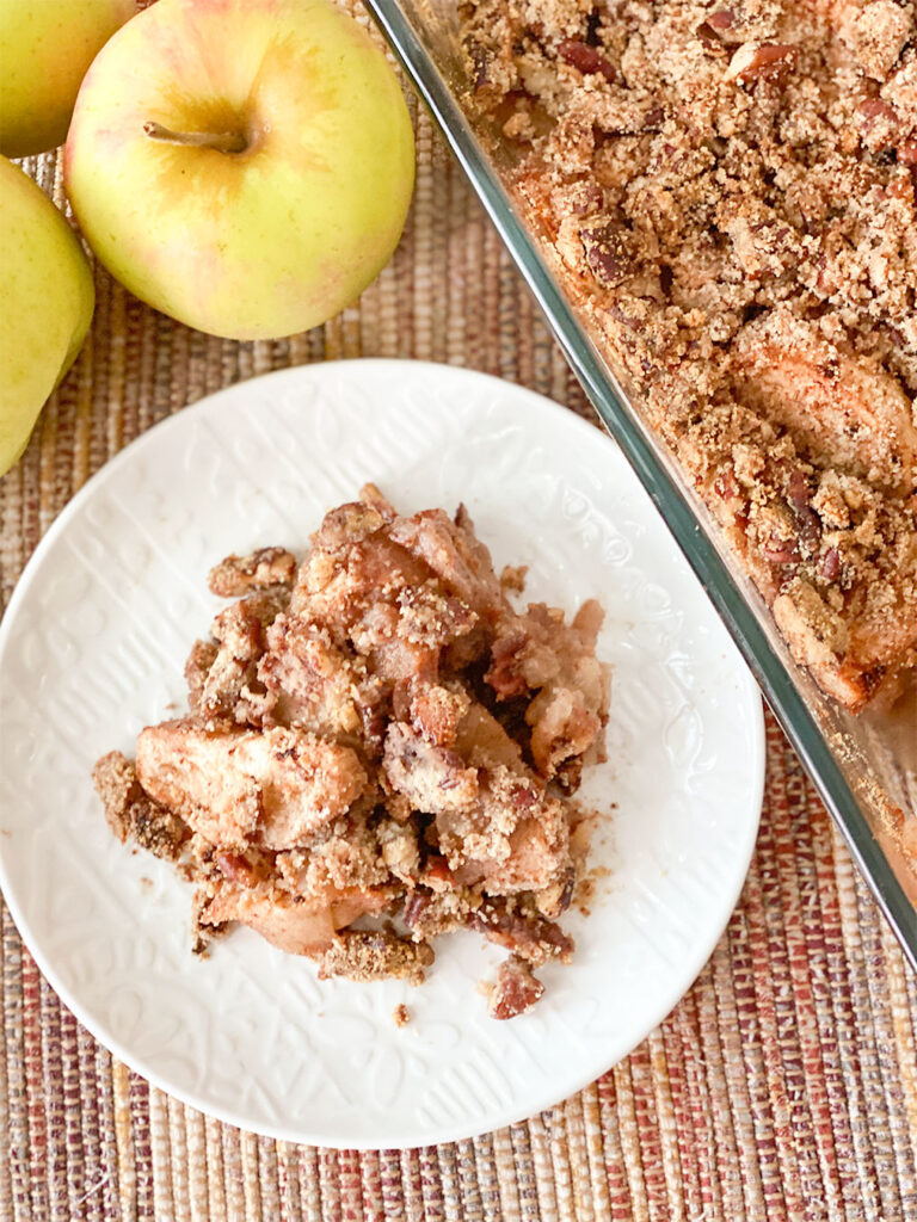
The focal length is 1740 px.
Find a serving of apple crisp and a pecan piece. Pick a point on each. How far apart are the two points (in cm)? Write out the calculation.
Serving of apple crisp: pixel (376, 753), depth ≈ 35.2 cm
Pecan piece: pixel (252, 572), depth ≈ 37.6 cm
Gap across the image ≈ 4.7 cm
Depth gap = 37.6 - 35.2 = 2.4 cm
Straight-line distance = sqrt(gap across the image^2 + depth gap^2) = sqrt(4.7^2 + 2.4^2) = 5.3 cm
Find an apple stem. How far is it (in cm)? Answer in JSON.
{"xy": [198, 139], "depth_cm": 32.8}
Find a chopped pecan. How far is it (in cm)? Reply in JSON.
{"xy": [521, 931], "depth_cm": 36.0}
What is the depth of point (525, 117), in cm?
33.4
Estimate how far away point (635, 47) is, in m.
0.331
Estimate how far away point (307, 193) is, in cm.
33.5
